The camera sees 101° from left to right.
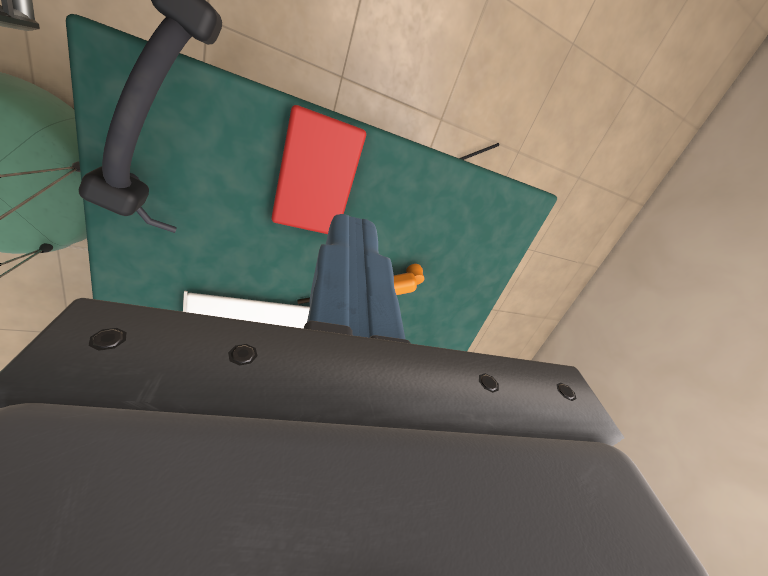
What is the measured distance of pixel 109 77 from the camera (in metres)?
0.48

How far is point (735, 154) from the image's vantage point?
1620 mm

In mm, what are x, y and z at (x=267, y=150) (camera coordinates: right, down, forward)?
(-217, -256, 589)

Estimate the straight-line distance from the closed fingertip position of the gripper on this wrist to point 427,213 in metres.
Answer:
0.63

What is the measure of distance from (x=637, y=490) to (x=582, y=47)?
1.88 m

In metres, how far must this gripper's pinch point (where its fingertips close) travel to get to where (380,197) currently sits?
0.57

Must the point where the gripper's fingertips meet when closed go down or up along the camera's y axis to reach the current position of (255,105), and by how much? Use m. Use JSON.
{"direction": "up", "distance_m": 0.291}

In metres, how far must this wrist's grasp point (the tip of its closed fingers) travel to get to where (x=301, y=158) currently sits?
0.51

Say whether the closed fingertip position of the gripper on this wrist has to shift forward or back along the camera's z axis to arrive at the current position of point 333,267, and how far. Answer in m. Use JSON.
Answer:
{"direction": "back", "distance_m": 0.043}

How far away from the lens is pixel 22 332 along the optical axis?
136.8 cm

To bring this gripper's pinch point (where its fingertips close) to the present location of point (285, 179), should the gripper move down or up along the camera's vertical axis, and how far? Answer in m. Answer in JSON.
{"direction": "up", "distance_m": 0.180}

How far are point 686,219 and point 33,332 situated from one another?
10.791 ft

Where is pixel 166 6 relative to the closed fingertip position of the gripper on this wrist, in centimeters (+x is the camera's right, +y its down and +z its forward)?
(-24.6, -31.5, 23.2)

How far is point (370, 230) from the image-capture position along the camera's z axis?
0.14 m

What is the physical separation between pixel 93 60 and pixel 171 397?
67.4 cm

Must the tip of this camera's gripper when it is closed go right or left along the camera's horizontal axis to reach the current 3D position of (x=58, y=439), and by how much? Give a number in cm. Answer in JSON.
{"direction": "left", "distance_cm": 2.4}

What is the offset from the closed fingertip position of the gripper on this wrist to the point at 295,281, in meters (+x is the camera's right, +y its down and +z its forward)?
(-0.194, 0.009, 0.601)

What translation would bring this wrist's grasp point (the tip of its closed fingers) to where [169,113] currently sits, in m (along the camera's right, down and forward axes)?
(-0.338, -0.263, 0.372)

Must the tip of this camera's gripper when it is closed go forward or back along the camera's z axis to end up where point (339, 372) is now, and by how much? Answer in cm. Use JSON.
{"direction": "back", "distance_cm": 9.0}

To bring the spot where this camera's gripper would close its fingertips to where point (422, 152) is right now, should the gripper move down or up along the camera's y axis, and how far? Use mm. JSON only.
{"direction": "up", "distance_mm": 262}
